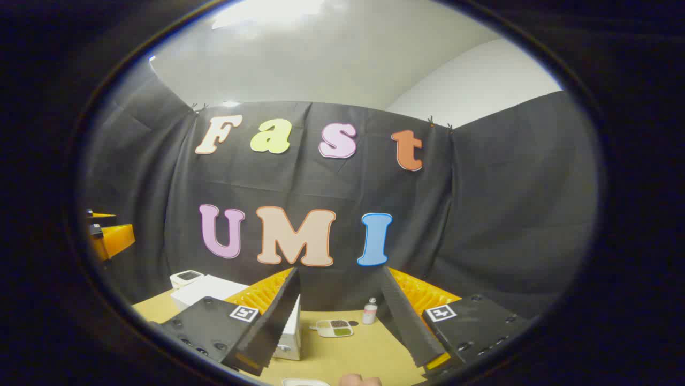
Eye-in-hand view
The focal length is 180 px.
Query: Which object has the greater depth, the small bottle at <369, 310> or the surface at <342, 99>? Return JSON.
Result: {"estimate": "surface at <342, 99>"}
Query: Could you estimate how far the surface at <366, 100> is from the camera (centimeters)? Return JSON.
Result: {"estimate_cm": 201.7}
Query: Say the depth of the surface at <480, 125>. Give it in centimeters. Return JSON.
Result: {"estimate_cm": 67.9}
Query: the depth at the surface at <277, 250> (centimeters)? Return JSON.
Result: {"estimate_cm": 72.4}
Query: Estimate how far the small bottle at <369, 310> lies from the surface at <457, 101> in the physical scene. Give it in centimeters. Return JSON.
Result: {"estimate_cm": 165.2}
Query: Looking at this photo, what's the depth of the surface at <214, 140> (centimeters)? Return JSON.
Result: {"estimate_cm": 72.5}
